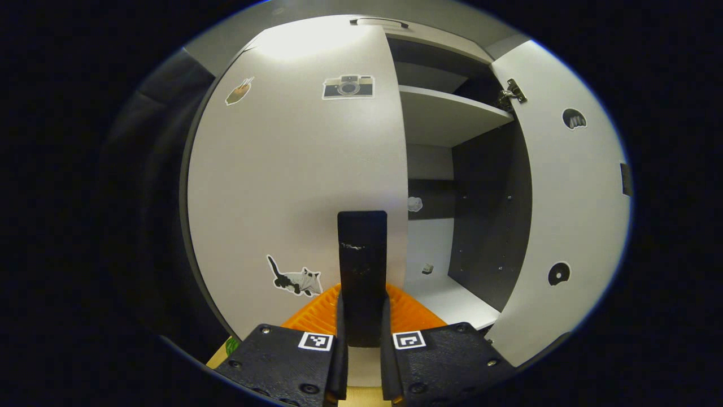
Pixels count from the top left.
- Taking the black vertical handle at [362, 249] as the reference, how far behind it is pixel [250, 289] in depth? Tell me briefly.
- The gap is 0.037 metres.
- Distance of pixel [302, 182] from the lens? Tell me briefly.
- Looks like 0.142 metres.
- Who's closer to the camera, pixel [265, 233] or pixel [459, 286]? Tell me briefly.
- It's pixel [265, 233].
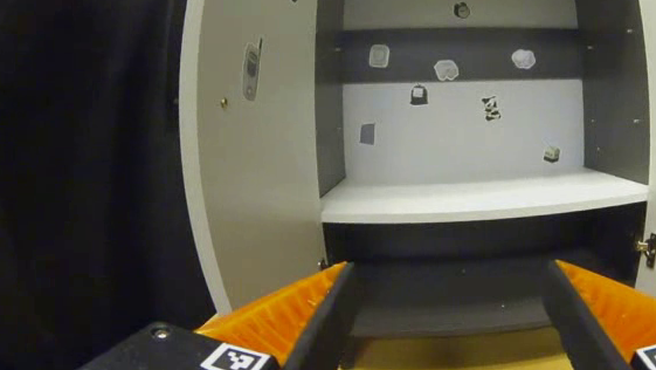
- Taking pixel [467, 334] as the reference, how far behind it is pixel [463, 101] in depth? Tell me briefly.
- The gap is 0.185 metres.
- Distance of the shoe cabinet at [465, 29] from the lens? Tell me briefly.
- Looks like 0.635 metres.
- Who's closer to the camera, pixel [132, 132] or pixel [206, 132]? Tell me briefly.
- It's pixel [206, 132].
